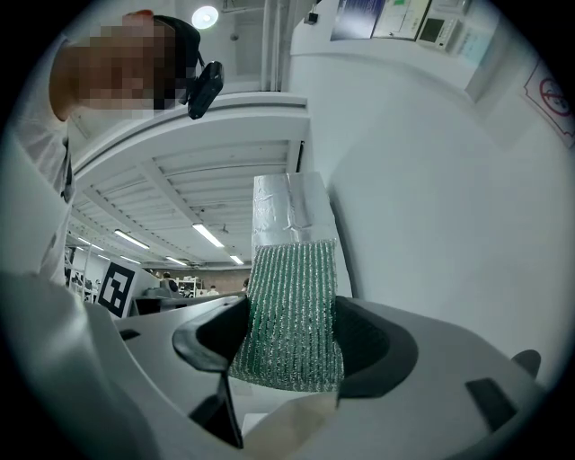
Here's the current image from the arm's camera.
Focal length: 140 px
Which one is closer to the lens, the point at 348,142 or the point at 167,242, in this image? -> The closer one is the point at 348,142.
distance camera the point at 238,313
I need it in cm. Round it. -> It's about 8 cm away.
Give the depth of the point at 244,191 relative to the camera. I need it in cm. Round it. -> The camera is 203 cm from the point at 244,191.
Which of the point at 402,277 and the point at 304,297 is at the front, depth-wise? -> I'd say the point at 304,297.
